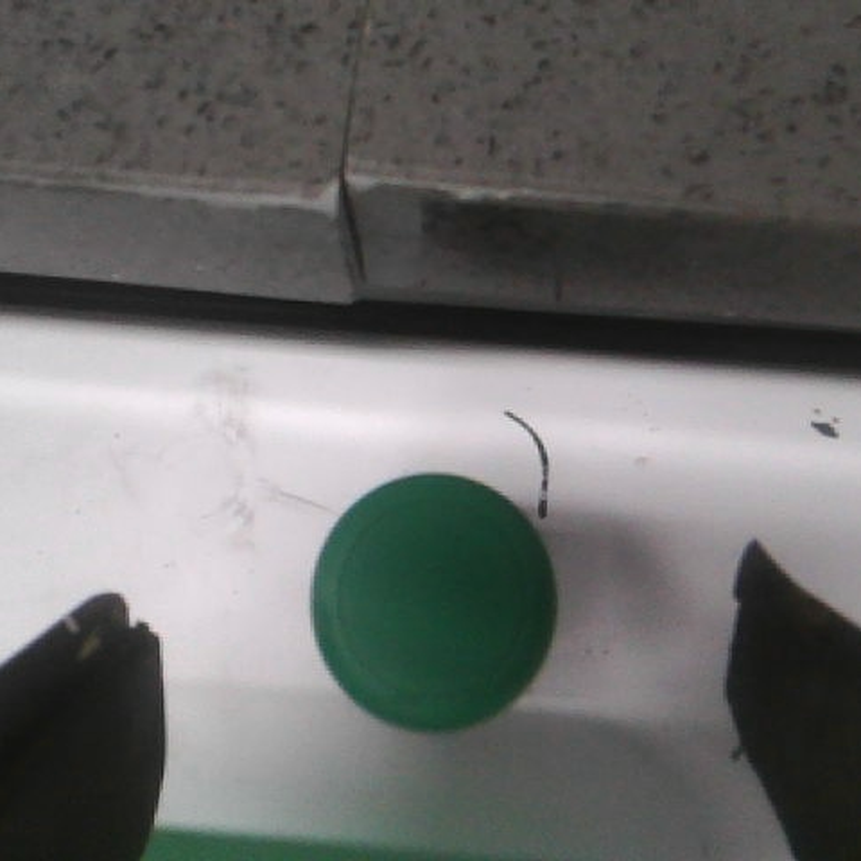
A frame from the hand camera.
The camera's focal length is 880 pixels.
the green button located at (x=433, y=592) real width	4 centimeters
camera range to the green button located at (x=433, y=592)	14 centimeters
